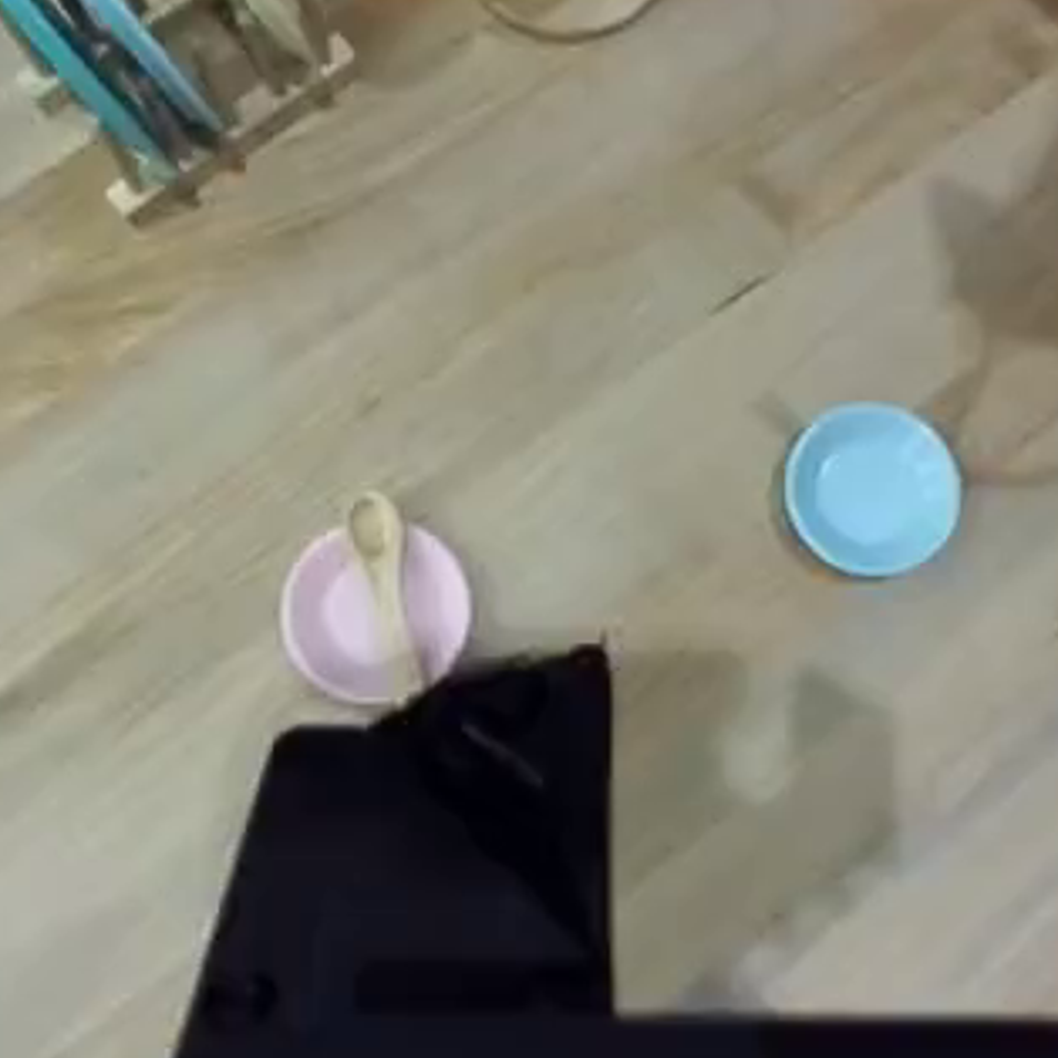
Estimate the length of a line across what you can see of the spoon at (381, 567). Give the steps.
Real span ≈ 7.7 cm
Endpoints: (370, 492), (396, 669)
Span in pixels = √((396 - 370)² + (669 - 492)²) = 179 px
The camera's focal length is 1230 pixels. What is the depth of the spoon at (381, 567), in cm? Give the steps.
Distance = focal length × real span / span in pixels = 1230 × 7.7 / 179 = 52.9 cm
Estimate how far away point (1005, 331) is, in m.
0.57
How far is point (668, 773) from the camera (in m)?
0.53
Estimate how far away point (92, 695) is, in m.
0.52
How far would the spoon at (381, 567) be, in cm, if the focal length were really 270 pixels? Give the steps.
Distance = focal length × real span / span in pixels = 270 × 7.7 / 179 = 11.6 cm
